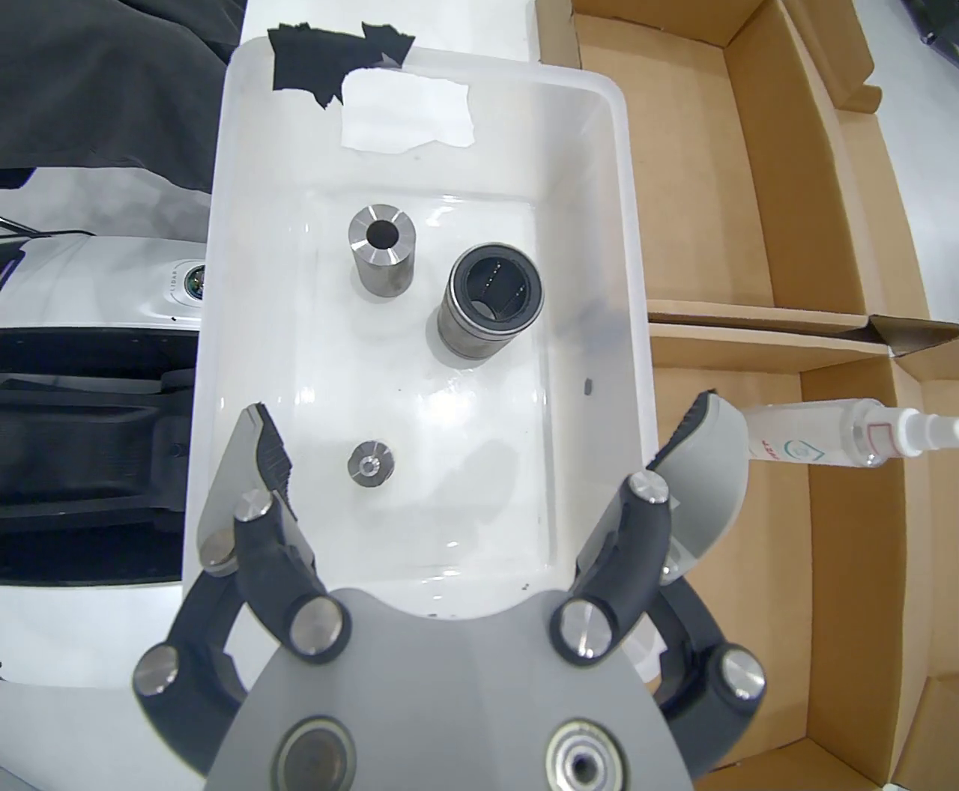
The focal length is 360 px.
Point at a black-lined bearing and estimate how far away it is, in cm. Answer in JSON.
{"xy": [485, 298], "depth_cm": 23.7}
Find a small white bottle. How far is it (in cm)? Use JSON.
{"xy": [826, 440], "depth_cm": 19.5}
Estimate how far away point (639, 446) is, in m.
0.163
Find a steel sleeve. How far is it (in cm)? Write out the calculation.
Location: (382, 251)
Edge pixels: (351, 250), (415, 250)
Size in pixels = 415 - 351 = 64 px
Real size ≈ 3.5 cm
Depth = focal length × real size / size in pixels = 360 × 3.5 / 64 = 19.7 cm
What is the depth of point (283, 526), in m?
0.080
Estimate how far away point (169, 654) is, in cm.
6.4
